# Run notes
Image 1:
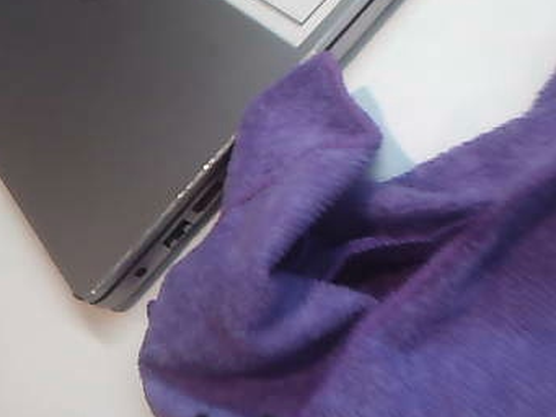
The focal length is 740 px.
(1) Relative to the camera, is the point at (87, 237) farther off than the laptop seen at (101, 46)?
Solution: no
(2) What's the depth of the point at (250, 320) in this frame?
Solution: 20.6 centimeters
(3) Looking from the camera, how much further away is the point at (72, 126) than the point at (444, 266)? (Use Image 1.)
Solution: 15.1 centimeters
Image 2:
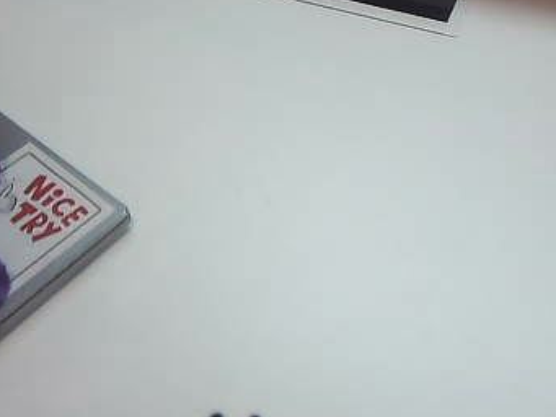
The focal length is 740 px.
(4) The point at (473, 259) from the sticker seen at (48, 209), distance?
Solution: 27.1 centimeters
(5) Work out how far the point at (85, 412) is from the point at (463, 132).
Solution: 30.7 centimeters
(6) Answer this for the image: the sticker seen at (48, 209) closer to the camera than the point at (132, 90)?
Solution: yes
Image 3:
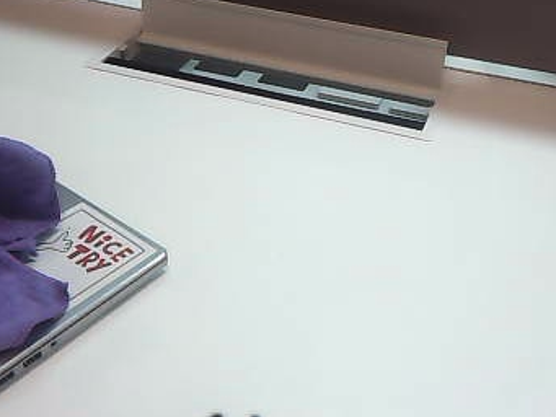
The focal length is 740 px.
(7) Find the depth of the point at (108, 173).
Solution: 67.7 centimeters
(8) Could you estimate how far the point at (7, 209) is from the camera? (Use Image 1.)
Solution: 38.0 centimeters
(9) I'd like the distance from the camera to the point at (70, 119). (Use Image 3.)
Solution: 74.4 centimeters
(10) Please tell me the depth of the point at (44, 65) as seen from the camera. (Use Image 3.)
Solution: 83.0 centimeters
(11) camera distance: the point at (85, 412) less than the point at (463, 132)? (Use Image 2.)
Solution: yes
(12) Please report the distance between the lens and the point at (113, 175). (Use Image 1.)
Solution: 31.6 centimeters
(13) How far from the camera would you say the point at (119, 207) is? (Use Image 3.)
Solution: 64.0 centimeters
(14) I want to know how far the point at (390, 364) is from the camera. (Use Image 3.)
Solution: 51.1 centimeters
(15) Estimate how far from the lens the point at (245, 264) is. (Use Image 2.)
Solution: 47.1 centimeters
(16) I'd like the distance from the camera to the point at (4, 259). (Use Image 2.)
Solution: 46.0 centimeters
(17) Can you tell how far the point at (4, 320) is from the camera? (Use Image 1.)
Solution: 34.3 centimeters
